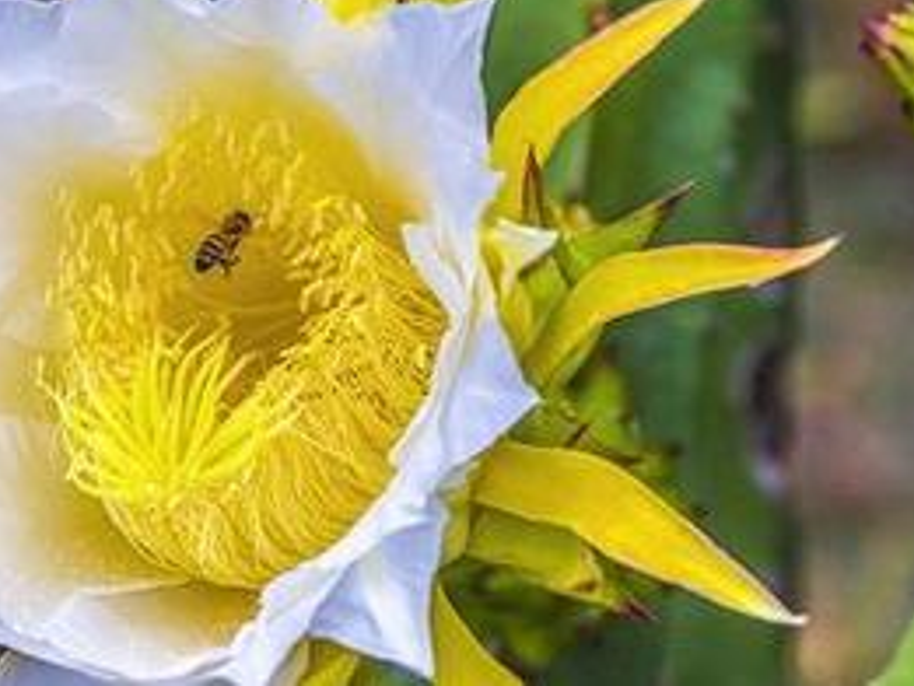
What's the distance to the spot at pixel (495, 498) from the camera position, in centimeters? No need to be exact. Around 74 centimetres.
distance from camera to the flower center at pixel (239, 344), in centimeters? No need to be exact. 81 centimetres or so.
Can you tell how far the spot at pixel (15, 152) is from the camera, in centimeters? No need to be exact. Its depth is about 76 centimetres.
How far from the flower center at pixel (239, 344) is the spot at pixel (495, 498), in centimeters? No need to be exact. Around 8 centimetres, point to point.
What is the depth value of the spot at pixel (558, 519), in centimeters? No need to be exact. 74 centimetres, roughly.
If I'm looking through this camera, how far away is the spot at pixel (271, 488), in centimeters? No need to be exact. Approximately 77 centimetres.
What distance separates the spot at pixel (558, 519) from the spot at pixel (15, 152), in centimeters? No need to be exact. Somewhere around 11 centimetres.
